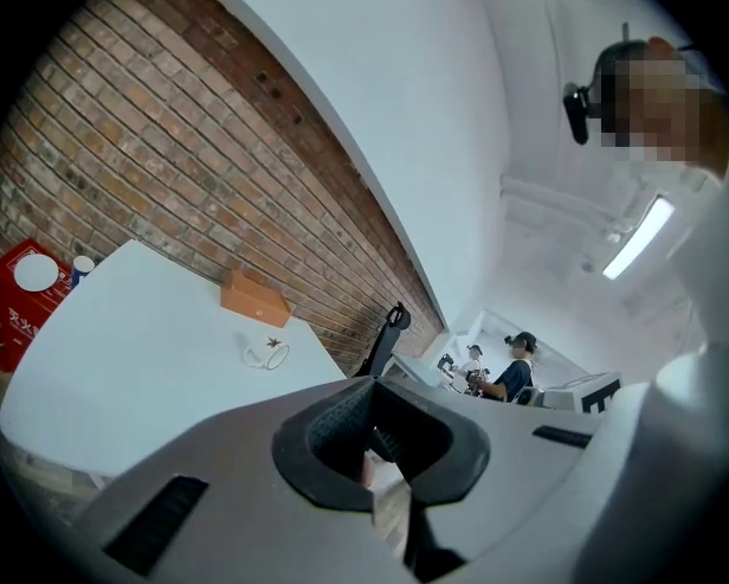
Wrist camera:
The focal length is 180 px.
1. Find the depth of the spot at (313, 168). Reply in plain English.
Looks like 22.6 inches.
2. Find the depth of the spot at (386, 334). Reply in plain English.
Looks like 39.4 inches.
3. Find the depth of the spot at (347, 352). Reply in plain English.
Looks like 50.8 inches.
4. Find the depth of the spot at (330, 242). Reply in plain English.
Looks like 30.8 inches.
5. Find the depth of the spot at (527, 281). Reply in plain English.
Looks like 93.2 inches.
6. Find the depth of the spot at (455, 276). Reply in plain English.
Looks like 62.5 inches.
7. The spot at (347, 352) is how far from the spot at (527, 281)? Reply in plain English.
It's about 122.8 inches.
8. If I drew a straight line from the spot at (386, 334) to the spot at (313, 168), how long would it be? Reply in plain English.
Looks like 34.6 inches.
